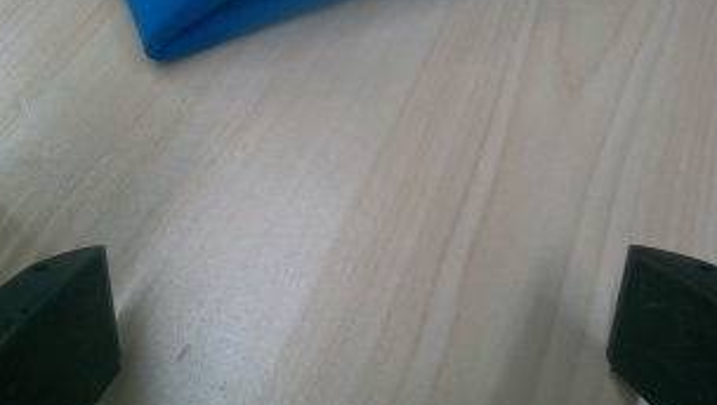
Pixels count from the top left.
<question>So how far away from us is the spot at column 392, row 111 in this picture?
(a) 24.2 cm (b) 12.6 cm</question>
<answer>b</answer>
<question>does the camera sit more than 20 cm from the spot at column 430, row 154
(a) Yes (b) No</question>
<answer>b</answer>
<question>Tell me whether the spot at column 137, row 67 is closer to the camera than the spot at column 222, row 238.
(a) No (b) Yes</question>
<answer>a</answer>
